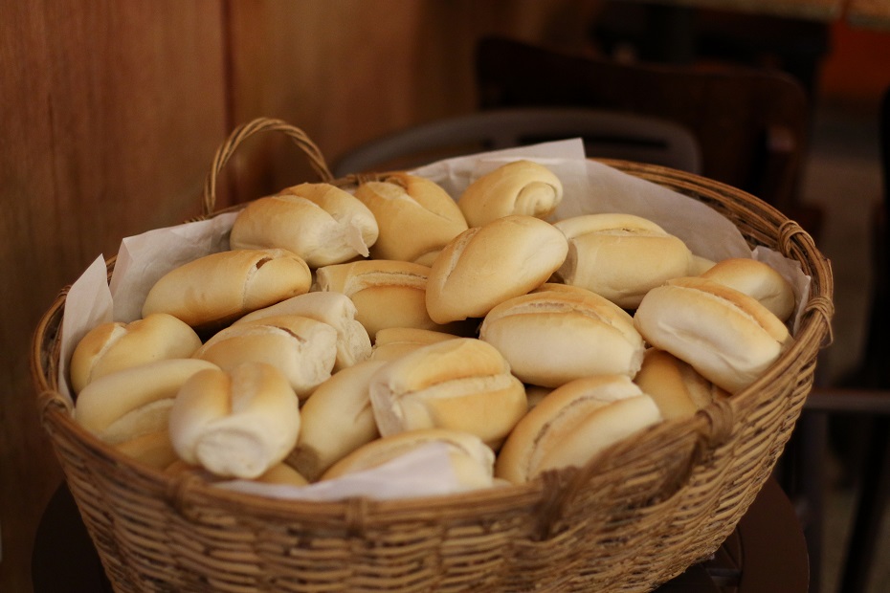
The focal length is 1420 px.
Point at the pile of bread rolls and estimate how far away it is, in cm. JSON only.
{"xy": [426, 338], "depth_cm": 105.2}
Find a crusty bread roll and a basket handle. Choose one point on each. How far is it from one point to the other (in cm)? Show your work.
Crusty bread roll: at (402, 444), depth ≈ 91.2 cm
Basket handle: at (247, 134), depth ≈ 116.3 cm
Offset across the image ≈ 26.5 cm
Depth offset = 116.3 - 91.2 = 25.1 cm
Total distance = √(offset across the image² + depth offset²) = √(26.5² + 25.1²) = 36.5 cm
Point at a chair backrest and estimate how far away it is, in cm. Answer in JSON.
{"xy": [530, 131], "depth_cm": 161.3}
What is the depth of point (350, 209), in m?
1.132
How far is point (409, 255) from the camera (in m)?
1.159
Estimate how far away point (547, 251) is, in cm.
106.5
